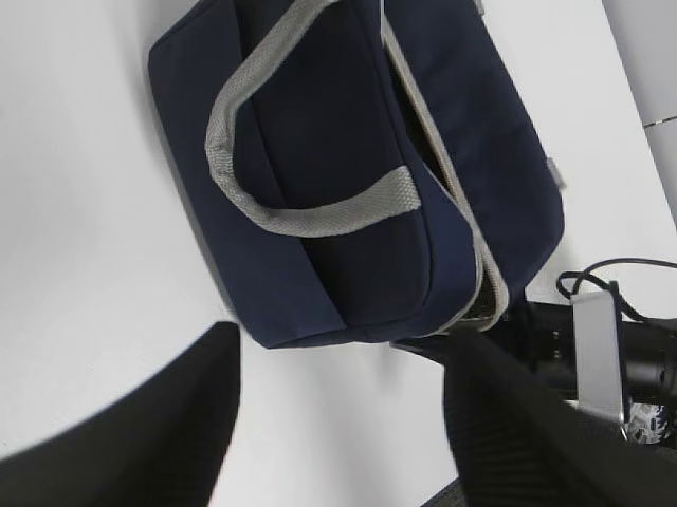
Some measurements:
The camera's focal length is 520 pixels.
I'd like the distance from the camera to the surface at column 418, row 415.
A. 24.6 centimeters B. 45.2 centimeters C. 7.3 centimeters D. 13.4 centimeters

B.

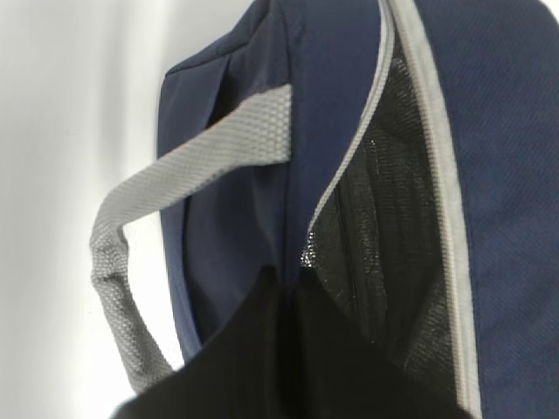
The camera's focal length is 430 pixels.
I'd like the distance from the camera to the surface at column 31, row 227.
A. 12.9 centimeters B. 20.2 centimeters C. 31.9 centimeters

C.

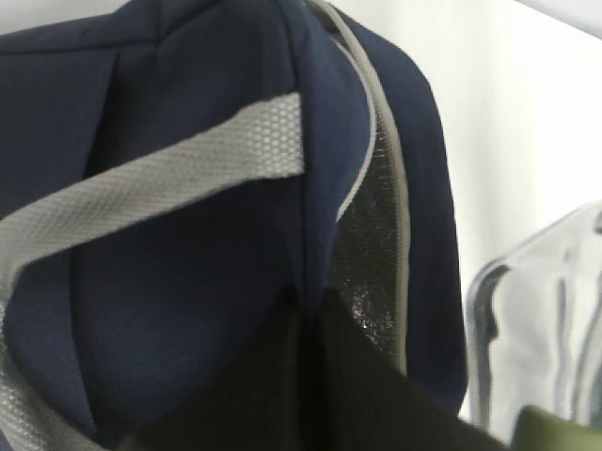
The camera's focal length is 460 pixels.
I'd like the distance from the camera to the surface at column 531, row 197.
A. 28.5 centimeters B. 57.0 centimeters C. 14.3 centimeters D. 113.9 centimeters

B.

